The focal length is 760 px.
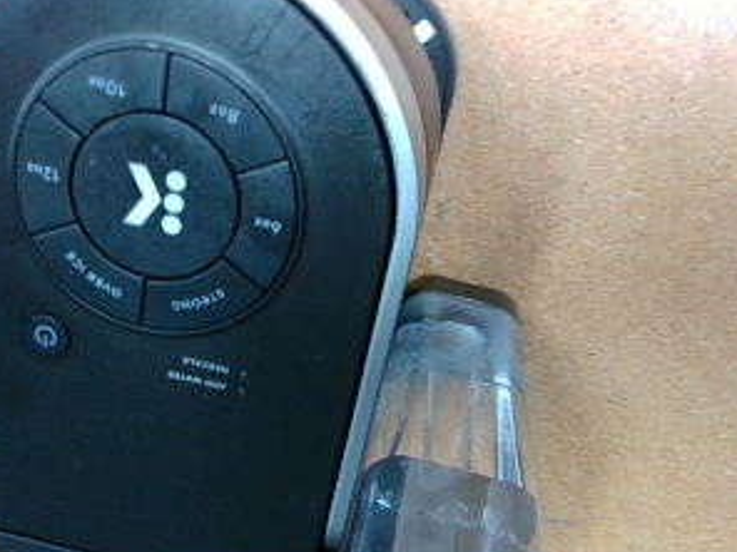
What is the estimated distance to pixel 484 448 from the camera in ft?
1.151

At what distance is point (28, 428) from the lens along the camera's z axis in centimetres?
20.2

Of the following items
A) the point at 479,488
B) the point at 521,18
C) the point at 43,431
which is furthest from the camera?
the point at 521,18

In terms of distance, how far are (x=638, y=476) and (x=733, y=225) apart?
7.38 inches

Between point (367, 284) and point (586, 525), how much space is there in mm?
445

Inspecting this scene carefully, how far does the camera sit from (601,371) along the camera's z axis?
50.8 centimetres

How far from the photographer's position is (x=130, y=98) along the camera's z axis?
0.167 metres

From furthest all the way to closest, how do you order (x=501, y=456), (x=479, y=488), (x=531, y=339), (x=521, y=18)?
(x=531, y=339), (x=521, y=18), (x=501, y=456), (x=479, y=488)

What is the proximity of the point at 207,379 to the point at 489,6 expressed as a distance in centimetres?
32.6

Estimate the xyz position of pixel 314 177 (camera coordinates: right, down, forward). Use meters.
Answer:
(-0.012, -0.022, 0.169)

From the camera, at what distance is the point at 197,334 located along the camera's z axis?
7.32 inches

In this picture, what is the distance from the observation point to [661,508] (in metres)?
0.539

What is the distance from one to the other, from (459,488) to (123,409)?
15.7 centimetres

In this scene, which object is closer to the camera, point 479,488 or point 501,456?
point 479,488

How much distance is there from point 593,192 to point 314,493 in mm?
327

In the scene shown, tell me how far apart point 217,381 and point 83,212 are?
5.1 centimetres

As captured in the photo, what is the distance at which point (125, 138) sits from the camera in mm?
171

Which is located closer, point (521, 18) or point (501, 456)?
point (501, 456)

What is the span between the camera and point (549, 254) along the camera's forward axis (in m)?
0.485

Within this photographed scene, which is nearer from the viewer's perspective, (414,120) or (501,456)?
(414,120)

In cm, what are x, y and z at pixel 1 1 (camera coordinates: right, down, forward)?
(-7.8, -5.9, 16.5)

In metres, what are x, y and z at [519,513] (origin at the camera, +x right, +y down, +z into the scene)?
(0.060, 0.094, 0.303)

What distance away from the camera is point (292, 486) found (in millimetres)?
198
